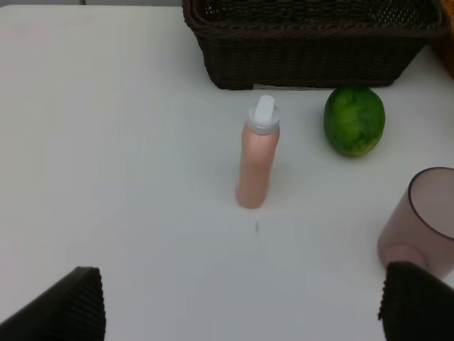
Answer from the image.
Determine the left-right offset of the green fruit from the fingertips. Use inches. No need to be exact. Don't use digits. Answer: right five inches
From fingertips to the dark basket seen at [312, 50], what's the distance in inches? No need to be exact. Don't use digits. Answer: sixteen inches
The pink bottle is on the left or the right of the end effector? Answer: right
